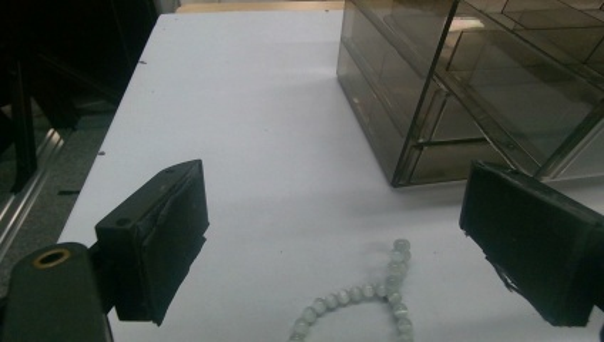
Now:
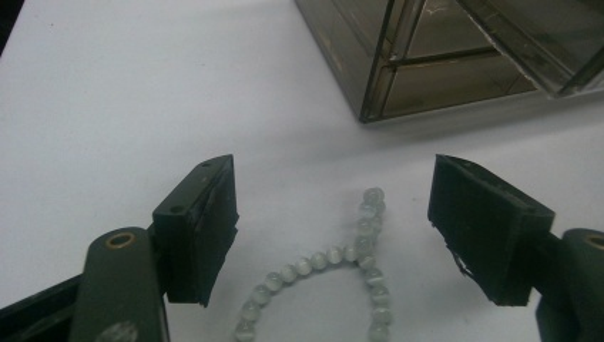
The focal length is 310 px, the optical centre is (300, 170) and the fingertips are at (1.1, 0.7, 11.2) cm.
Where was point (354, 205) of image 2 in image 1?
[383, 253]
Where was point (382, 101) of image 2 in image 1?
[410, 171]
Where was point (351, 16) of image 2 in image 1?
[388, 104]
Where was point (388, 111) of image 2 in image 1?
[415, 179]
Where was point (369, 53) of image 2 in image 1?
[402, 134]
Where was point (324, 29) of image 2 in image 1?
[364, 108]
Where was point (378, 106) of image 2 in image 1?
[407, 174]
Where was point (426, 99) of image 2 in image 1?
[447, 171]
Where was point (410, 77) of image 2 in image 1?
[434, 154]
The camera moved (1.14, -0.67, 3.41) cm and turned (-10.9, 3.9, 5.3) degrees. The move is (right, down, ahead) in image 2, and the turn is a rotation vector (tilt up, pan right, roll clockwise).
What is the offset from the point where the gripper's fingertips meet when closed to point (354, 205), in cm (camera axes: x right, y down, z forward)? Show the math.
Same point in image 1: (383, 253)
Lens distortion: small
With the camera's turn undone = (383, 253) rotated by (10.9, -3.9, -5.3) degrees = (363, 185)
Disparity in y = 185 - 205 = -20 px
Pixels from centre = 185 - 170 = 15 px
Depth = (focal length * move down - pixels from centre * move ahead) / disparity = (310 * (-0.67) - 15 * 3.41) / (-20) = (-207.7 - 51.15) / (-20) = -258.85 / (-20) = 12.9 cm
Right of the camera = (x - centre x) * depth / focal length = (354 - 300) * 12.9 / 310 = 2.2 cm
Down from the camera = (y - centre y) * depth / focal length = (205 - 170) * 12.9 / 310 = 1.5 cm
From the fingertips = (right, down, depth) - fingertips = (2.2, 1.5, 12.9) - (1.1, 0.7, 11.2) = (1.1, 0.8, 1.7) cm
Would the fingertips close on that exact spot? maybe
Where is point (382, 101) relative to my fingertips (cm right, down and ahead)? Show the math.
Same point in image 1: (410, 171)
Lens distortion: small
With the camera's turn undone = (410, 171) rotated by (10.9, -3.9, -5.3) degrees = (386, 103)
Disparity in x = 386 - 382 = 4 px, too small to triangulate
Estimated depth ~ 13.5 cm
Right of the camera = (x - centre x) * depth / focal length = (382 - 300) * 13.5 / 310 = 3.6 cm
Down from the camera = (y - centre y) * depth / focal length = (101 - 170) * 13.5 / 310 = -3.0 cm
From the fingertips = (right, down, depth) - fingertips = (3.6, -3.0, 13.5) - (1.1, 0.7, 11.2) = (2.5, -3.7, 2.3) cm
Would the fingertips close on that exact spot? no
